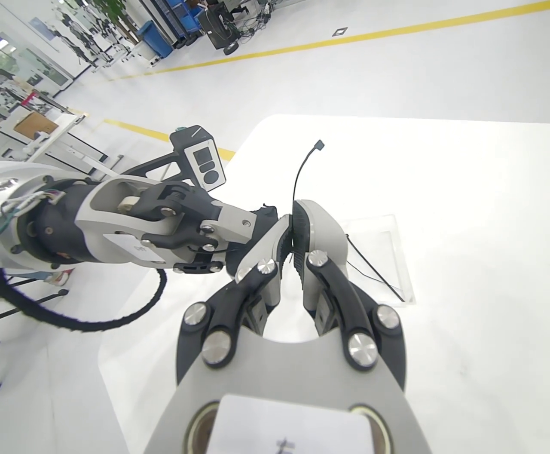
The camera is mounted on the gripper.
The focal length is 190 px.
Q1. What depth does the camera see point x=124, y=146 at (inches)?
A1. 107 in

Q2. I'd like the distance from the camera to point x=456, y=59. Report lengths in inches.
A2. 47 in

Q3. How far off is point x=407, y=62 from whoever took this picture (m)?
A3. 1.35 m

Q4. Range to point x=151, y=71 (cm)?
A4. 405 cm

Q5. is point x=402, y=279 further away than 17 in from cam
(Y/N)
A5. N

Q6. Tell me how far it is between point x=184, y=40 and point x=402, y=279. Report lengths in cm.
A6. 562 cm

